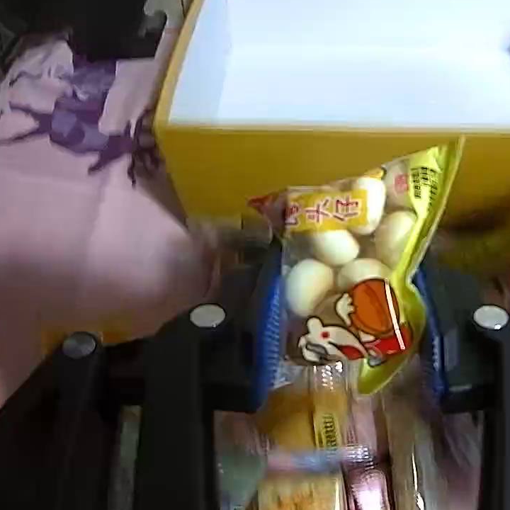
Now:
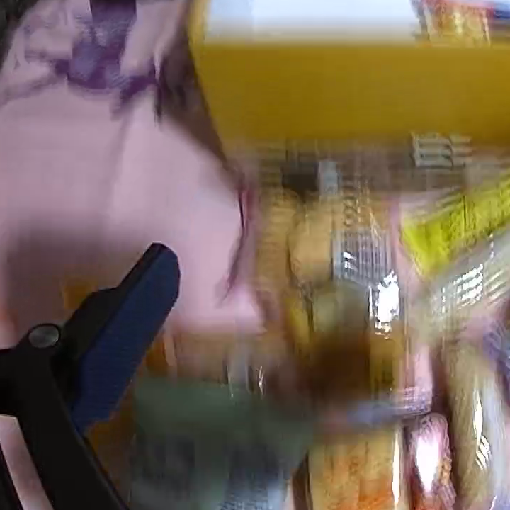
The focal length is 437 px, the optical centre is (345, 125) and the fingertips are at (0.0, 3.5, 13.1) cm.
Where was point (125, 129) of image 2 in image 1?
[101, 188]
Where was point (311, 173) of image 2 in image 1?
[264, 245]
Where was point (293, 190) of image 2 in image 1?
[250, 259]
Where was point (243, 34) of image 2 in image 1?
[206, 117]
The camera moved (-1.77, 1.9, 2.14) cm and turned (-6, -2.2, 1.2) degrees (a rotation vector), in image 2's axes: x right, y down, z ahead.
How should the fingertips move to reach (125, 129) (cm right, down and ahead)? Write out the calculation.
In image 1: (101, 188)
Lens distortion: too large to triangulate
Depth: about 30.4 cm
Right of the camera: about -16.9 cm
Down from the camera: about 0.3 cm
Offset = (right, down, depth) - fingertips = (-16.9, 0.3, 30.4) - (0.0, 3.5, 13.1) = (-16.9, -3.2, 17.3) cm
Between the fingers? no
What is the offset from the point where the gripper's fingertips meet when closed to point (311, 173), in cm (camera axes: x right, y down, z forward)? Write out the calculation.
In image 1: (264, 245)
Lens distortion: too large to triangulate
Depth: about 22.3 cm
Right of the camera = (x - centre x) * depth / focal length = (311 - 345) * 22.3 / 437 = -1.7 cm
Down from the camera = (y - centre y) * depth / focal length = (173 - 125) * 22.3 / 437 = 2.4 cm
Offset = (right, down, depth) - fingertips = (-1.7, 2.4, 22.3) - (0.0, 3.5, 13.1) = (-1.7, -1.1, 9.2) cm
Between the fingers? no
